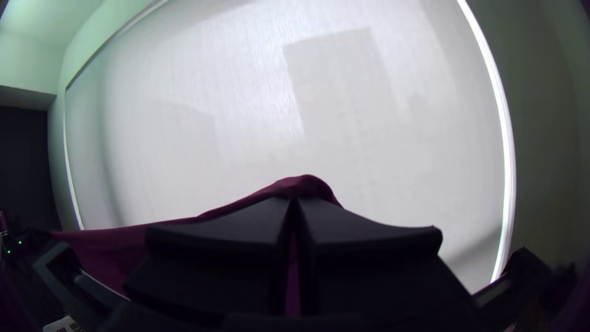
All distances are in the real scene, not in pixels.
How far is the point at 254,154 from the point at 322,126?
0.576 ft

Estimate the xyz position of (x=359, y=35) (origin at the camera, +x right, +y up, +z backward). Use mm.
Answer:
(163, 266, -472)

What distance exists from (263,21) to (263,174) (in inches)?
15.75

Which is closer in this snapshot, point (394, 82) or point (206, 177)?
point (394, 82)

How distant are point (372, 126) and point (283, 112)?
216mm

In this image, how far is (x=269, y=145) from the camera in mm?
501

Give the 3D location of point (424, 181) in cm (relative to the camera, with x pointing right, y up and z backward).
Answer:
(33.1, -10.5, -46.4)

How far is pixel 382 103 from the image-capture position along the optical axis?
472 mm

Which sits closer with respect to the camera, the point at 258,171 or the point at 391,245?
the point at 391,245

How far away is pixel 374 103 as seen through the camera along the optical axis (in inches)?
18.64

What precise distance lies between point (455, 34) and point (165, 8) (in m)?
0.966

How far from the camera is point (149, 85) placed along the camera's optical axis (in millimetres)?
542

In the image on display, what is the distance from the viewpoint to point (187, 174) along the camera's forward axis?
526 millimetres

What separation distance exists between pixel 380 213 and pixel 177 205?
56.1 centimetres

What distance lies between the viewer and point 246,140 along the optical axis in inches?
19.97

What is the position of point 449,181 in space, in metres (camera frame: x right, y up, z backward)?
(0.418, -0.109, -0.455)

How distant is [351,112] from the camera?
0.480 meters

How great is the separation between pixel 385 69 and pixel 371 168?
0.807 ft

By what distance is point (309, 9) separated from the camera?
1.585 feet

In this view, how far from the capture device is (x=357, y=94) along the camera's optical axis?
1.566ft

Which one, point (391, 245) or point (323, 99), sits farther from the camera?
point (323, 99)
